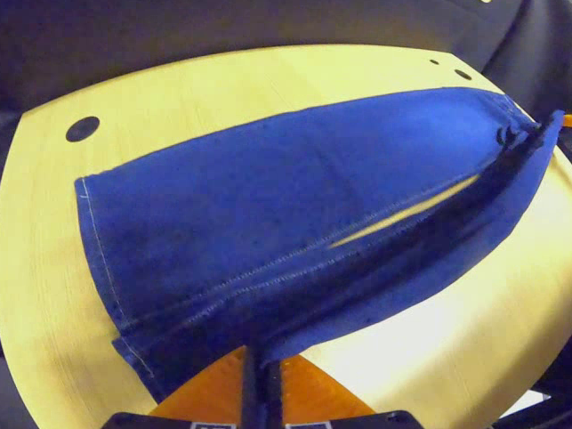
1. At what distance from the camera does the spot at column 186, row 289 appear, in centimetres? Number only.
20.9
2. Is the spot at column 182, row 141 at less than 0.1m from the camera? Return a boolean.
False
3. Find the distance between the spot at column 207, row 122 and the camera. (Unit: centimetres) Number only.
32.3
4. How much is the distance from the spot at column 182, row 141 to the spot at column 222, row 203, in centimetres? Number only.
10.9
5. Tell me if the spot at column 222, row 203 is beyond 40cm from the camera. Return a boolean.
False
